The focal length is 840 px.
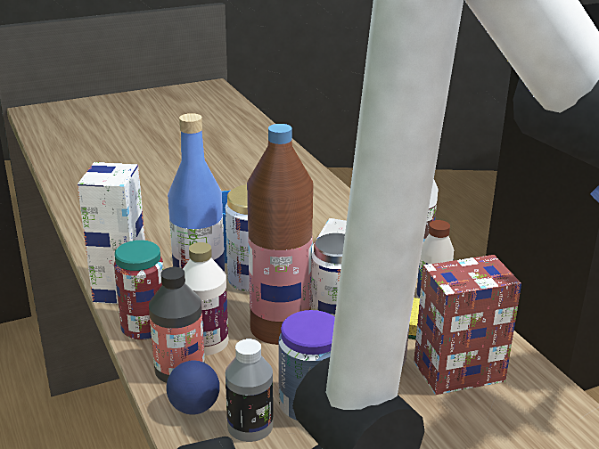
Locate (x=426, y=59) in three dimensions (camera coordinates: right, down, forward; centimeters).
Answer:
(10.3, -13.4, 67.9)

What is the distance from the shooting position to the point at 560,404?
42.59 inches

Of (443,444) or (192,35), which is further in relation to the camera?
(192,35)

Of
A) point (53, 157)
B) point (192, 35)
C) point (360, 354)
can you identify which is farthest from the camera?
point (192, 35)

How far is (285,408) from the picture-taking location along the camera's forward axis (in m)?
1.047

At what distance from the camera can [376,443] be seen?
0.833 m

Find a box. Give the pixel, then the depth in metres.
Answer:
[465, 322], 1.049 metres

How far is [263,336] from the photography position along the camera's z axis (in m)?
1.187

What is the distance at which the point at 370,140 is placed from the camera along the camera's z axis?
722 millimetres

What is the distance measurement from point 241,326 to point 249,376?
0.822 ft

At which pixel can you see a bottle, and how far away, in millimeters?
(249,393), 980 millimeters

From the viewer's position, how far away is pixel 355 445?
0.816 metres

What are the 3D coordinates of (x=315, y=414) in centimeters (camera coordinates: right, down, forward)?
(1.6, 19.7, 86.7)

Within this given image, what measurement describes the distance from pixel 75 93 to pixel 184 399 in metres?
1.212

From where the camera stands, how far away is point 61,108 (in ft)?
6.506

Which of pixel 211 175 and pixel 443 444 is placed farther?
pixel 211 175

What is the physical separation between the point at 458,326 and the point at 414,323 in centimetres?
14.4

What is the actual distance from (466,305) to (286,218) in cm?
25.3

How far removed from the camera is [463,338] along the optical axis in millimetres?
1060
